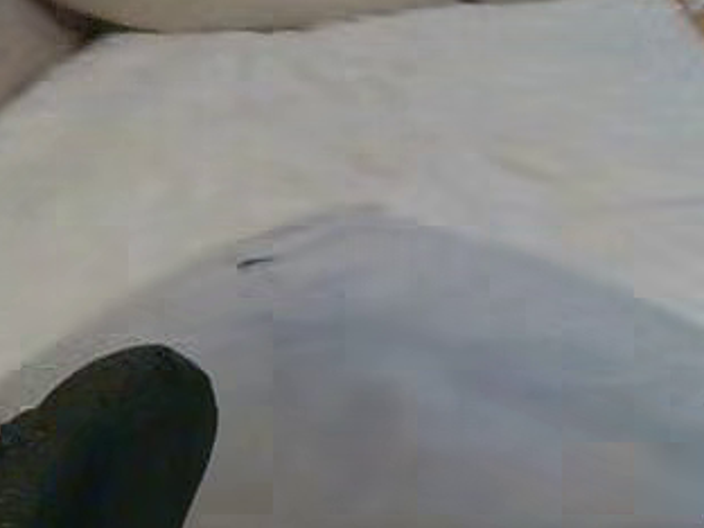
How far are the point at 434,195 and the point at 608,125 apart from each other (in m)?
0.168

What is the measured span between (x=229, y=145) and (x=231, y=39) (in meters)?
0.306

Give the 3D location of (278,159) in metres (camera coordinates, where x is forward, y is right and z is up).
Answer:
(0.774, -0.059, 0.084)

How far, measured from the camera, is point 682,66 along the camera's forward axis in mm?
820

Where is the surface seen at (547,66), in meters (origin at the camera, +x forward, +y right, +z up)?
(0.861, 0.181, 0.182)

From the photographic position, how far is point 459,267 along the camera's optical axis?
0.936 feet

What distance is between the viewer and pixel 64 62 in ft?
3.568

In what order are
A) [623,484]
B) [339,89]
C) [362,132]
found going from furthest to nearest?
[339,89], [362,132], [623,484]

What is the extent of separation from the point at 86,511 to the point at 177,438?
2.3 centimetres

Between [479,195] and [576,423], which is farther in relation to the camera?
[479,195]

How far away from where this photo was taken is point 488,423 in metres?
0.211

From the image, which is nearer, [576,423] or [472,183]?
[576,423]

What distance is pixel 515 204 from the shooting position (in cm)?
64.6

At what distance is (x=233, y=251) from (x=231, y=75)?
65.9 centimetres

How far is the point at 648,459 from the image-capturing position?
0.636 ft

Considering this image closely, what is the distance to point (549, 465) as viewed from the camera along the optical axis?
19.7 centimetres

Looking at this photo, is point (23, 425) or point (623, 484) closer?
point (23, 425)

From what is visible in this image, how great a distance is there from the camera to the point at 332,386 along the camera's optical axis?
23.2 cm

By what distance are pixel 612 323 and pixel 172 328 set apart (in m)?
0.129

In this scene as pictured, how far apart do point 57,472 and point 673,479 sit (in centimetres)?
14.9

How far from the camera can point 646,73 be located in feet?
2.682

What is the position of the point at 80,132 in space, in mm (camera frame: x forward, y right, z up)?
(891, -251, 120)

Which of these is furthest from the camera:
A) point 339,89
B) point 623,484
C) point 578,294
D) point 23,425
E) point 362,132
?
point 339,89
